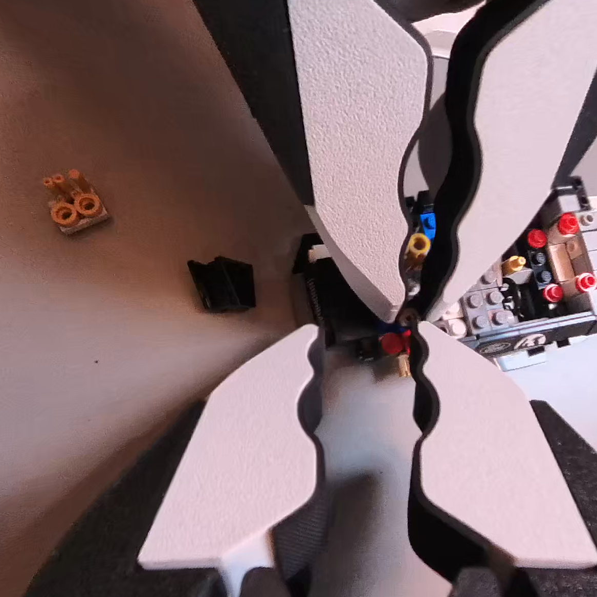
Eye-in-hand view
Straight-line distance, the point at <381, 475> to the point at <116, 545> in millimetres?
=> 103
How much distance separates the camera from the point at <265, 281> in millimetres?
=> 168
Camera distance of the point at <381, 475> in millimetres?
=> 145
